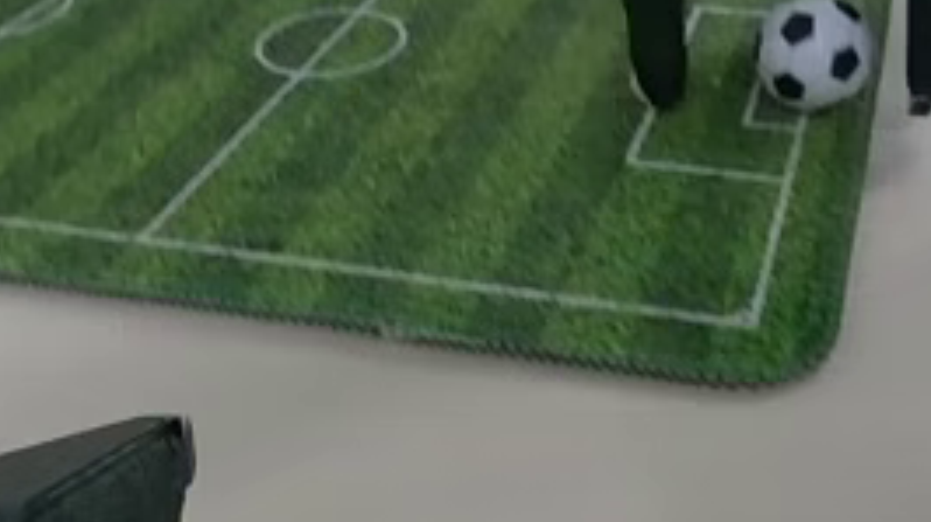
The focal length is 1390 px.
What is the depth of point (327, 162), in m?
0.25
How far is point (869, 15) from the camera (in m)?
0.31
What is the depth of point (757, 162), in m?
0.25
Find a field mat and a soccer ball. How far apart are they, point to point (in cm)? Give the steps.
Field mat: at (281, 106), depth ≈ 27.3 cm
Soccer ball: at (817, 54), depth ≈ 26.2 cm
Gap across the image ≈ 10.4 cm
Depth gap = 27.3 - 26.2 = 1.1 cm
Total distance = √(gap across the image² + depth gap²) = √(10.4² + 1.1²) = 10.5 cm
